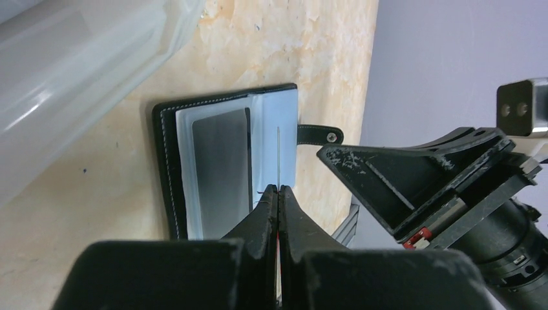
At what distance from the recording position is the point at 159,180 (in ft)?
0.484

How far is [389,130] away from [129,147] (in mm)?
549

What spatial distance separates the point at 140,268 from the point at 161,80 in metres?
0.125

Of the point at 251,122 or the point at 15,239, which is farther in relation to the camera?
the point at 251,122

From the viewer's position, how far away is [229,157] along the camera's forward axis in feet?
0.578

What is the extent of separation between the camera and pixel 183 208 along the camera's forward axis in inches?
5.96

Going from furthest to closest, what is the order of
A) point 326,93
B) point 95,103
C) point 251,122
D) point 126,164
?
1. point 326,93
2. point 251,122
3. point 126,164
4. point 95,103

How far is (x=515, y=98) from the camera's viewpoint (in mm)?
208

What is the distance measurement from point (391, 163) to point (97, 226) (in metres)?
0.184

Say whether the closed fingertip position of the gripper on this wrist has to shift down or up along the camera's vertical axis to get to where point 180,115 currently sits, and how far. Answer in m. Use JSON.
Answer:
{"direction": "up", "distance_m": 0.039}

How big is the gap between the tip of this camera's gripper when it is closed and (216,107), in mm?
60

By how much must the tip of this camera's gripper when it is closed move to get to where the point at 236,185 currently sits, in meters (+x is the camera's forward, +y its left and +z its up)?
(0.039, 0.029, -0.001)

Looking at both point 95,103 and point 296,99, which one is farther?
point 296,99

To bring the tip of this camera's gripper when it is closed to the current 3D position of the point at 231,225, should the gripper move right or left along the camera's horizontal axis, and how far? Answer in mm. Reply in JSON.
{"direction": "left", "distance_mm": 33}

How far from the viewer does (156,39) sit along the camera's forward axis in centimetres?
8.5

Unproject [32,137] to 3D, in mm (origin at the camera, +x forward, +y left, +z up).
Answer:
(67, 59, 4)

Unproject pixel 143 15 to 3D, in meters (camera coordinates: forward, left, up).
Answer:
(0.078, 0.038, 0.039)

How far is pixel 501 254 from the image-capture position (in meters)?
0.186

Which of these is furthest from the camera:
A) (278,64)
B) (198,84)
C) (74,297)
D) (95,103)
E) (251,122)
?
(278,64)

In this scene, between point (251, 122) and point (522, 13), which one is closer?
point (251, 122)

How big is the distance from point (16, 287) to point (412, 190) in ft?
0.718

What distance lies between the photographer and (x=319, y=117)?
340 millimetres

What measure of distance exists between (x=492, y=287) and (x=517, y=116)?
0.128 m

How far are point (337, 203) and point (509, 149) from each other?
320 millimetres

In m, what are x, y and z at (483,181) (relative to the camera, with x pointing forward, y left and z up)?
(0.185, -0.137, -0.018)

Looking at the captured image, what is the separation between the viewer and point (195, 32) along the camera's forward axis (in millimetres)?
152

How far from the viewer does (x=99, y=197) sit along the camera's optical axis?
4.75 inches
